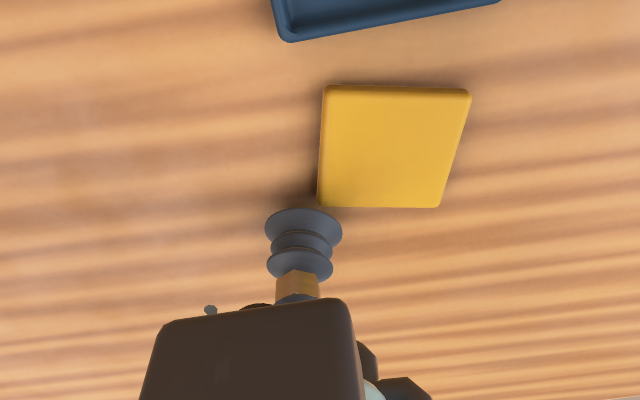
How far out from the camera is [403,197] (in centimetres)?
13.0

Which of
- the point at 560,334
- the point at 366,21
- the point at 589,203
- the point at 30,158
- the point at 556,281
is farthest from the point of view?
the point at 560,334

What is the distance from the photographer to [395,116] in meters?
0.112

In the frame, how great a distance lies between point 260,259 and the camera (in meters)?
0.154

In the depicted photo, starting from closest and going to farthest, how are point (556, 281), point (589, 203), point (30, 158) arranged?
1. point (30, 158)
2. point (589, 203)
3. point (556, 281)

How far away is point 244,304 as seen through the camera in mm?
171

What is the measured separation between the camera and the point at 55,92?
0.357 feet

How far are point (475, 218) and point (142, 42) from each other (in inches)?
4.60

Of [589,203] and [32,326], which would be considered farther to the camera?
[32,326]

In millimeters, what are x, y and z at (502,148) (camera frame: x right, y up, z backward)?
(56, 16, -127)

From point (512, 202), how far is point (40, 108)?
0.147 metres

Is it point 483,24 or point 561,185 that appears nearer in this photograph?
point 483,24

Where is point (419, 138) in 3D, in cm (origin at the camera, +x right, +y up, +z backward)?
(2.8, 1.7, -11.6)

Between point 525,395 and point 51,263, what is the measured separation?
0.249 meters

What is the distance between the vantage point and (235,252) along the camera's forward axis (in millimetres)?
151

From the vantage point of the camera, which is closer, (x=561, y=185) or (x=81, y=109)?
(x=81, y=109)

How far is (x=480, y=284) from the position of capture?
6.69 inches

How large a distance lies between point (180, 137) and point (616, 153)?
0.440ft

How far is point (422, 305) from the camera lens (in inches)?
6.98

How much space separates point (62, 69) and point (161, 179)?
0.128 ft

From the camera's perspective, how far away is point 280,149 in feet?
0.406

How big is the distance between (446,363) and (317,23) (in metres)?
0.181

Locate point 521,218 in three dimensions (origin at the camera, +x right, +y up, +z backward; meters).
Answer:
(0.071, -0.007, -0.147)
